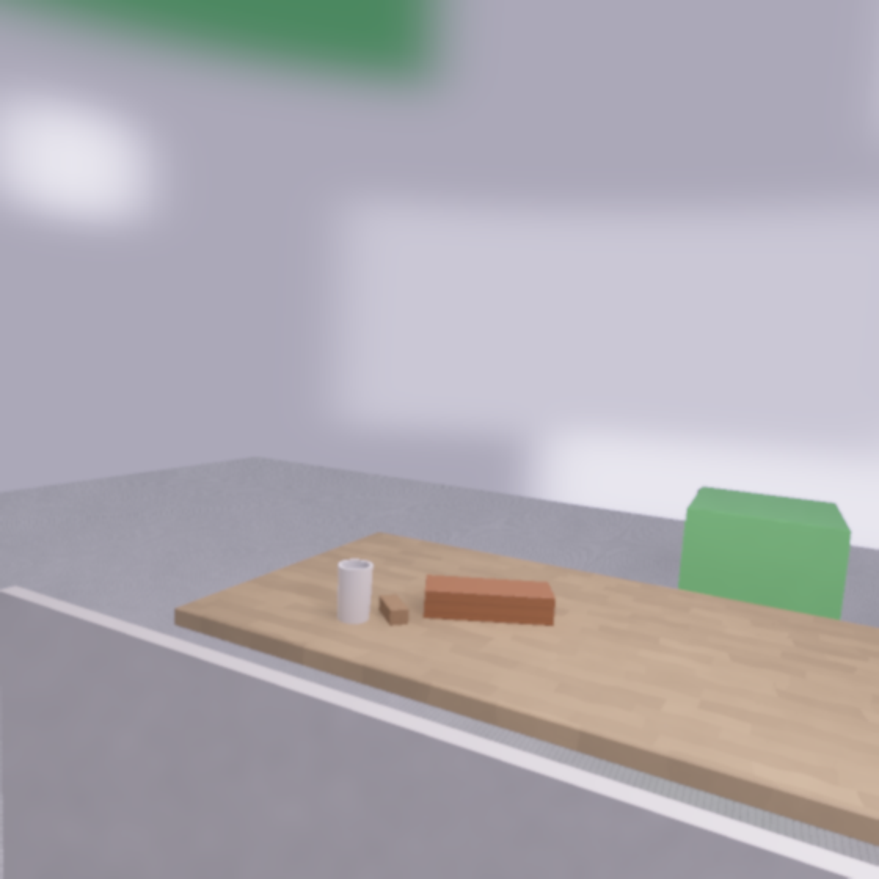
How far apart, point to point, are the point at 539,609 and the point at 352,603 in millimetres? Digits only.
297
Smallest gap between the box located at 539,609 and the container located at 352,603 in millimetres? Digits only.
85
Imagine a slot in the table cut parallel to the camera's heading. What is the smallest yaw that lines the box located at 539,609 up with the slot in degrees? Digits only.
90
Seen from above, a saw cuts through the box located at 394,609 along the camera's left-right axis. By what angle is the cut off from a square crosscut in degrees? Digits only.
20
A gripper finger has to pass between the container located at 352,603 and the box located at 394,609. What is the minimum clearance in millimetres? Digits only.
22
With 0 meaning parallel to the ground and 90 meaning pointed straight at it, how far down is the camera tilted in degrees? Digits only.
6
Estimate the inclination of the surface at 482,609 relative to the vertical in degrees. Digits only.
0
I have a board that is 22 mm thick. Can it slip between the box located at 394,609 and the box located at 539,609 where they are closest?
yep
